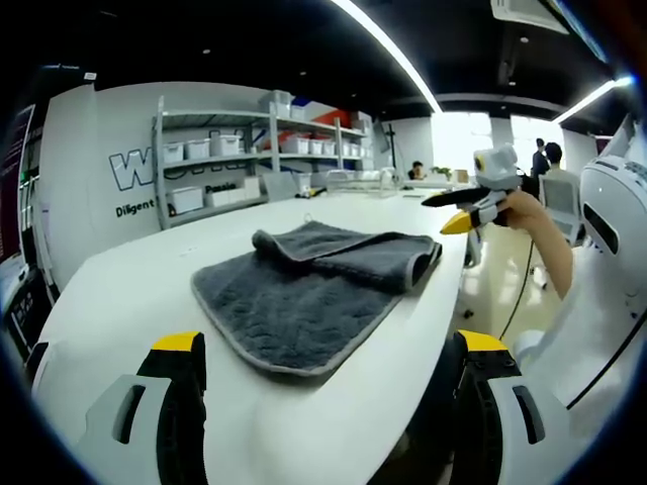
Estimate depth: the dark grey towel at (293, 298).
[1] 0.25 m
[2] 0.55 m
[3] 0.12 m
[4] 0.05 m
1
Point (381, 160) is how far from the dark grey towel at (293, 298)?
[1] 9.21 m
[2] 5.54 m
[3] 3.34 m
2
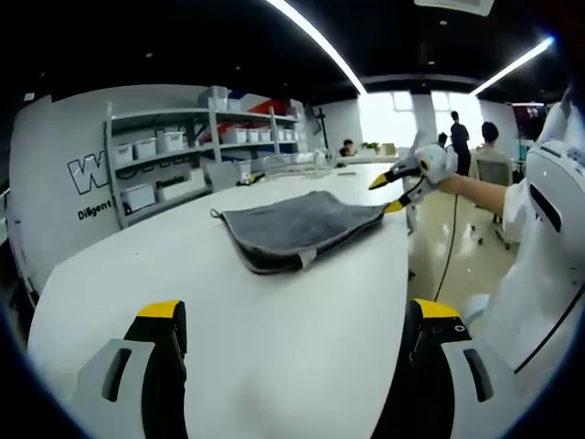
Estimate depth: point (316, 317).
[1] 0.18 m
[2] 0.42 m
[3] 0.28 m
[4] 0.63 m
1
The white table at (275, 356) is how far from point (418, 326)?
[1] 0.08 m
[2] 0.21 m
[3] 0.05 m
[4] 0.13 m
4
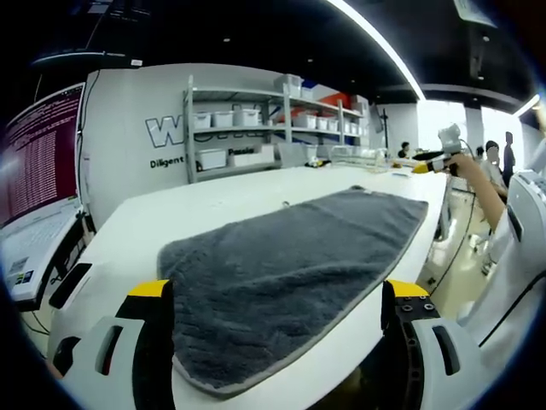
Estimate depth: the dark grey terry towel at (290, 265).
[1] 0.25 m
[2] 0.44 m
1
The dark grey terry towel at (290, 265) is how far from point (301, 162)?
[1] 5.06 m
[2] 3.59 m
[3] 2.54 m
3
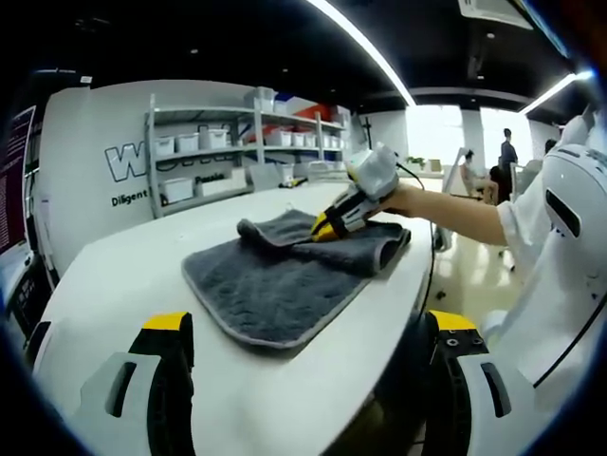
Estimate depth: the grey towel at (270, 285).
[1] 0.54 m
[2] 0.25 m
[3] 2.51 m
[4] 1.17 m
2
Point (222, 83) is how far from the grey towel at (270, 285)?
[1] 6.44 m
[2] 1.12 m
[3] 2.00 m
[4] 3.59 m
4
